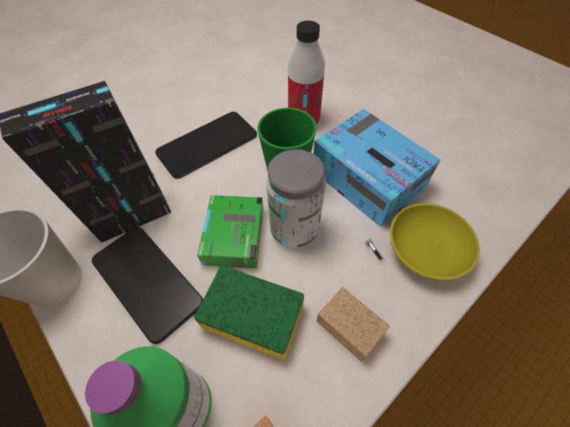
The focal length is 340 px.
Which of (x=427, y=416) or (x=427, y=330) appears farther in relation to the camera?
(x=427, y=416)

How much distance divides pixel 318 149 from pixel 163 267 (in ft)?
0.830

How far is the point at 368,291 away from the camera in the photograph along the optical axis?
413mm

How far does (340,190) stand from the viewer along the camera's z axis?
1.591 feet

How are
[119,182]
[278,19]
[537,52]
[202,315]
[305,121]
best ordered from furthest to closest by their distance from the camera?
1. [537,52]
2. [278,19]
3. [305,121]
4. [119,182]
5. [202,315]

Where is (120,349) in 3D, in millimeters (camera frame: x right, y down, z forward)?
(-182, 150, 379)

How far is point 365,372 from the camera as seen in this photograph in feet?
1.195

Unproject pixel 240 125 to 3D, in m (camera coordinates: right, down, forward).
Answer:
(-0.073, -0.143, 0.561)

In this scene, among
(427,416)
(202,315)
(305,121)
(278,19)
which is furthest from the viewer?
(427,416)

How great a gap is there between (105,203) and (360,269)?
12.49 inches

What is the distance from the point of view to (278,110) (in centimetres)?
43.7

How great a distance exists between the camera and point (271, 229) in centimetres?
43.6

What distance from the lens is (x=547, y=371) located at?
93.3 cm

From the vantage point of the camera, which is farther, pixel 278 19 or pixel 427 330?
pixel 278 19

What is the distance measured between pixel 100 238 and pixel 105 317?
104mm

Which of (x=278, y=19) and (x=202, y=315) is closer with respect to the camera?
(x=202, y=315)

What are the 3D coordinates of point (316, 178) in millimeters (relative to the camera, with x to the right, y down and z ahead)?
(32, -35, 353)

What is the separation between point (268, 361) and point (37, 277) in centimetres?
25.2

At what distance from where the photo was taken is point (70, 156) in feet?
1.116

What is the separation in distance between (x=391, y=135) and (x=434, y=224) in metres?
0.132

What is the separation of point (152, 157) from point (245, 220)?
0.685 feet

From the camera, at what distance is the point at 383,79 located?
63.7 cm

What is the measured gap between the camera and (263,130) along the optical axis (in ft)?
1.438
